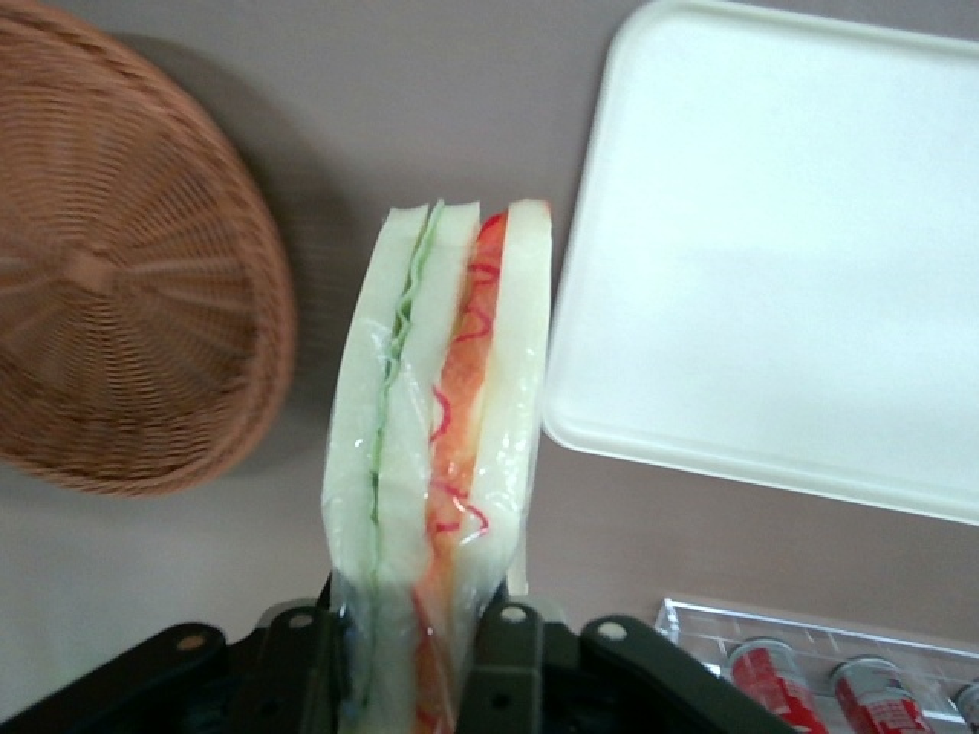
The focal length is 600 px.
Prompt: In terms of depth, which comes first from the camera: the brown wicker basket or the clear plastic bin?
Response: brown wicker basket

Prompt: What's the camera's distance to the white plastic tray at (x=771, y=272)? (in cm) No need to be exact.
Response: 35

